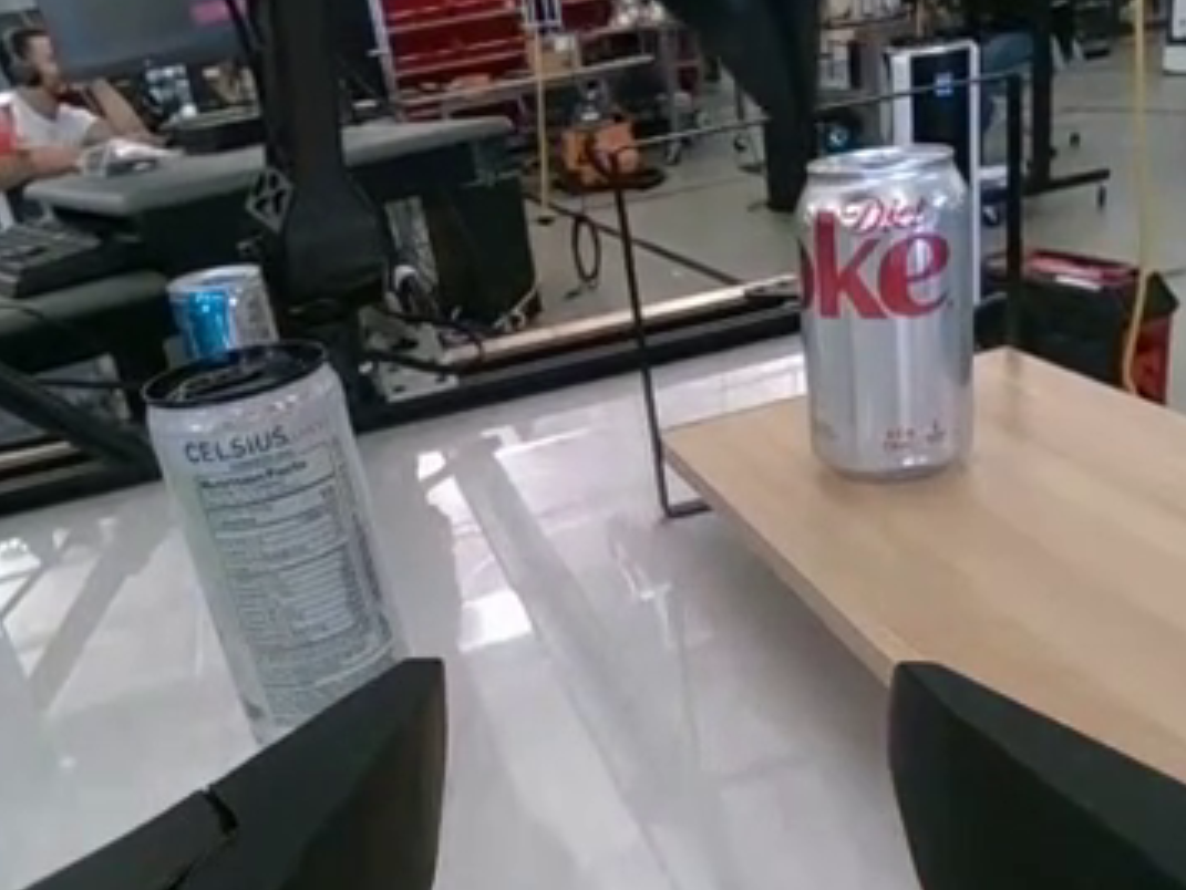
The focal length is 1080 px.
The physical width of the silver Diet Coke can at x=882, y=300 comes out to 7 cm.
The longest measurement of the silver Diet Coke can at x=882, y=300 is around 13 cm.
